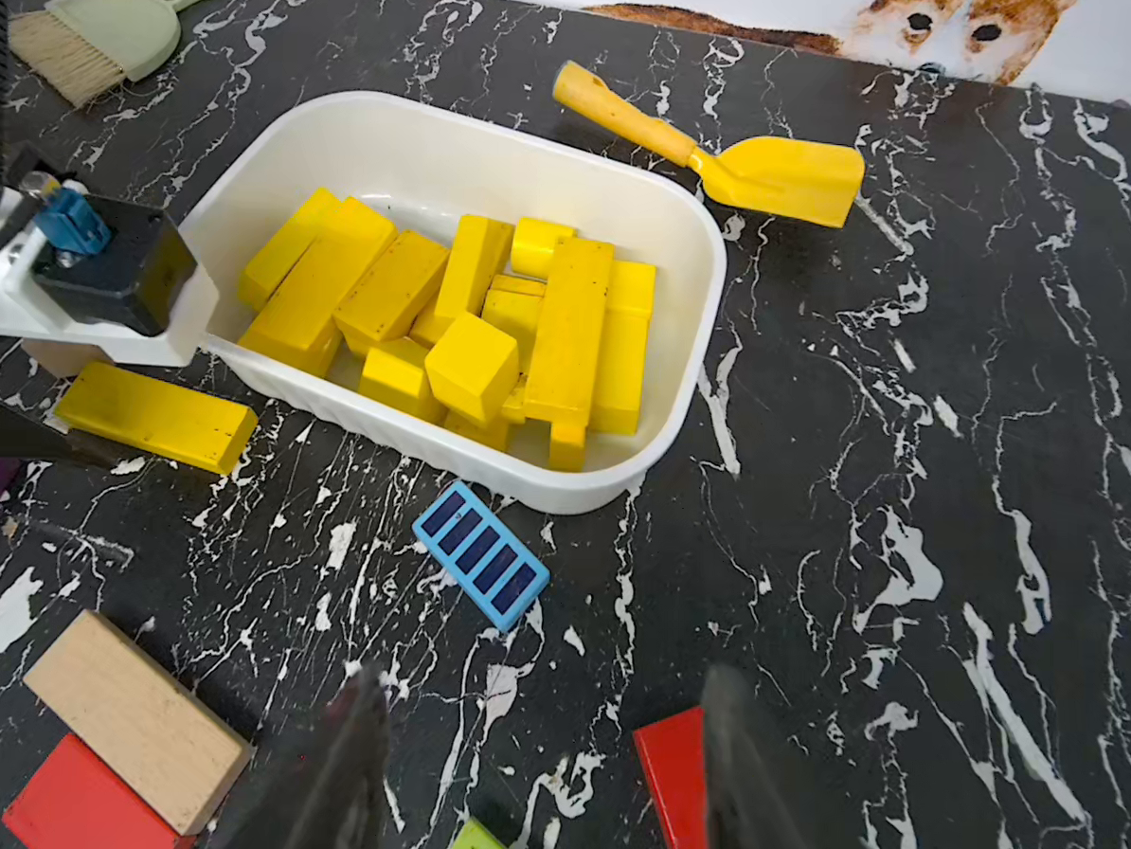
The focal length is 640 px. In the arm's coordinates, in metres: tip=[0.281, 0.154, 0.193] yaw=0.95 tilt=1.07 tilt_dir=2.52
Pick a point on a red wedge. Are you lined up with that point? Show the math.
Red wedge: at (673, 796)
Where the gripper would land if lowered straight down: (548, 771)
Error right in the picture ≈ 0.046 m
Error up in the picture ≈ -0.008 m
Picture right, in the arm's axes = (cos(yaw), sin(yaw)) = (cos(0.95), sin(0.95)) = (0.582, 0.813)
Picture up, in the arm's axes = (-sin(yaw), cos(yaw)) = (-0.813, 0.582)
Move = error right × picture right + error up × picture up = 0.046 × (0.582, 0.813) + (-0.008) × (-0.813, 0.582) = (0.033, 0.033) m
Goal = tip + move = (0.281, 0.154) + (0.033, 0.033) = (0.314, 0.187) m
Distance to move = √(0.033² + 0.033²) = 0.047 m
Lined up (within 0.02 m)? 0.047 ≥ 0.02, so no
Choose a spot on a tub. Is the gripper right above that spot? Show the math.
Tub: at (707, 313)
Where the gripper would land if lowered straight down: (548, 771)
Error right in the picture ≈ 0.068 m
Error up in the picture ≈ 0.154 m
Picture right, in the arm's axes = (cos(yaw), sin(yaw)) = (cos(0.95), sin(0.95)) = (0.582, 0.813)
Picture up, in the arm's axes = (-sin(yaw), cos(yaw)) = (-0.813, 0.582)
Move = error right × picture right + error up × picture up = 0.068 × (0.582, 0.813) + 0.154 × (-0.813, 0.582) = (-0.086, 0.145) m
Goal = tip + move = (0.281, 0.154) + (-0.086, 0.145) = (0.195, 0.299) m
Distance to move = √((-0.086)² + 0.145²) = 0.169 m
Lined up (within 0.02 m)? 0.169 ≥ 0.02, so no
